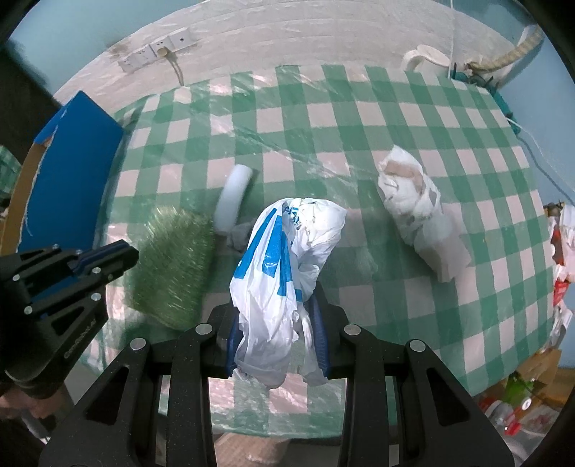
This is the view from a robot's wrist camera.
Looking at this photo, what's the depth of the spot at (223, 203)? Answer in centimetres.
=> 19.9 cm.
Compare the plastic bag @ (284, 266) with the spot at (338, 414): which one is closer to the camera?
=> The plastic bag @ (284, 266).
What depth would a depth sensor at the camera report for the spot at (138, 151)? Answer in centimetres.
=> 22.7 cm.
